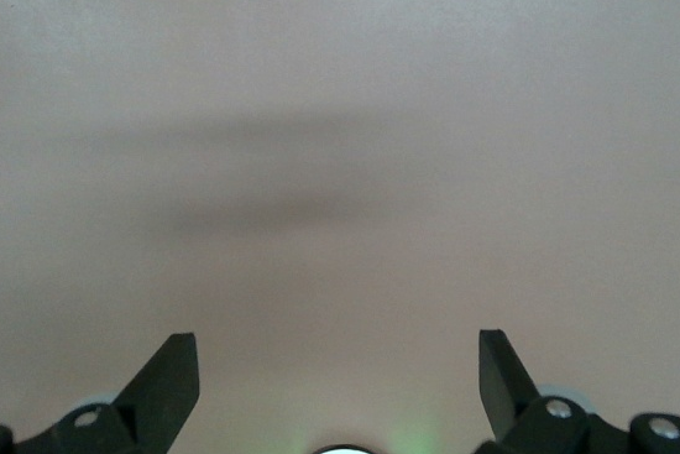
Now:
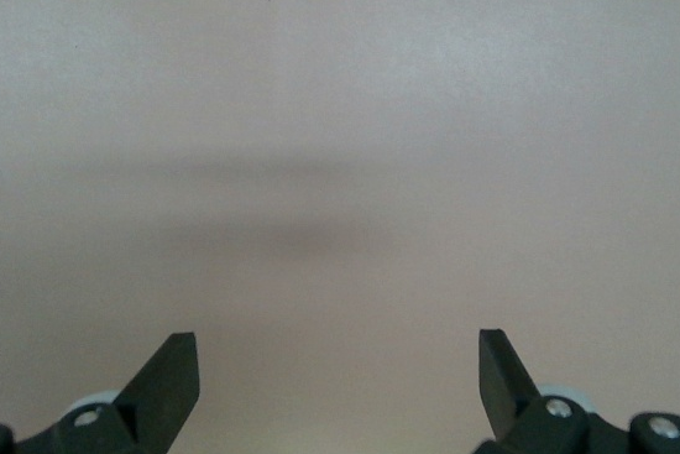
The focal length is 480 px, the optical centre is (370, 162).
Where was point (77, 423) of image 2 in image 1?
on the gripper
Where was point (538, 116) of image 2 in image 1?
[528, 41]
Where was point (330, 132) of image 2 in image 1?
[302, 78]
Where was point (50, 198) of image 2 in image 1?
[14, 174]
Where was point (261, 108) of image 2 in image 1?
[224, 57]
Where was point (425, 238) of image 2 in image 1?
[415, 183]
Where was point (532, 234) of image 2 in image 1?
[528, 170]
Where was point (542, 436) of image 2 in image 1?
on the gripper
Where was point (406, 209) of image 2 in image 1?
[391, 155]
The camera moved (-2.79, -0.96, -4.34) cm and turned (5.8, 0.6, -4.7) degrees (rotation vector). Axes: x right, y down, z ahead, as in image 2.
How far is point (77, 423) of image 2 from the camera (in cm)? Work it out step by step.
Match in image 1: it moves with the camera, so can't triangulate
Depth ~ 10.2 cm
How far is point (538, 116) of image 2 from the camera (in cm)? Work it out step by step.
Match in image 1: (528, 41)
Lens distortion: small
Without the rotation = (528, 41) rotated by (-5.8, -0.6, 4.7) degrees = (527, 105)
Disparity in x = 527 - 538 = -11 px
Pixels from centre = 527 - 370 = 157 px
Depth = (focal length * move right - pixels from centre * move ahead) / disparity = (480 * (-2.79) - 157 * (-4.34)) / (-11) = (-1339.2 - (-681.38)) / (-11) = -657.82 / (-11) = 59.8 cm
